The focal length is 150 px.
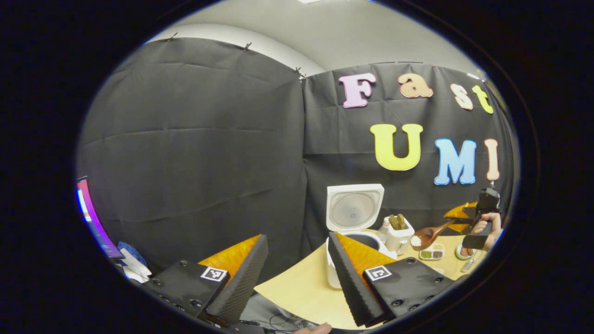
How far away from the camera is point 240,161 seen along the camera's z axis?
2.549 ft

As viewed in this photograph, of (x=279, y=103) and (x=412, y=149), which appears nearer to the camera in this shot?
(x=412, y=149)

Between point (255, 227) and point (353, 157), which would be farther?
point (353, 157)

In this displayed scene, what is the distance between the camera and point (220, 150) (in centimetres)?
68.0

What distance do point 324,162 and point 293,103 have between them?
0.610 m

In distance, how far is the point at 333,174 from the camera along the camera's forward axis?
109.4 cm

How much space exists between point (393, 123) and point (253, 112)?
0.923 meters

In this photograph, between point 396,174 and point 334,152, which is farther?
point 334,152

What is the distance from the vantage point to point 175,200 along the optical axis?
484 millimetres

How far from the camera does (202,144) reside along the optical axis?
60.1 centimetres

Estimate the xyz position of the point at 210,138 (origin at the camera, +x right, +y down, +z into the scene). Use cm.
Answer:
(-43.9, -17.9, 63.3)

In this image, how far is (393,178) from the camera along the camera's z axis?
32.87 inches

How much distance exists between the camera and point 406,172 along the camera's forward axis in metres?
0.777

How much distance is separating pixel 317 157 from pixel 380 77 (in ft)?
3.053

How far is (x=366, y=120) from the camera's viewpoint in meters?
0.925

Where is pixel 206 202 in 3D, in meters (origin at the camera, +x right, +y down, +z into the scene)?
(-0.452, 0.181, 0.611)

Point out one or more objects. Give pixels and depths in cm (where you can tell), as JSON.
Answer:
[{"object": "wooden spoon", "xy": [429, 234]}, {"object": "wooden table", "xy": [297, 289]}, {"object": "white toaster", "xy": [397, 234], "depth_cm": 53.5}, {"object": "white rice cooker", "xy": [331, 272], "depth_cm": 38.4}]

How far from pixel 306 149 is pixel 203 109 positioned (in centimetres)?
85.5
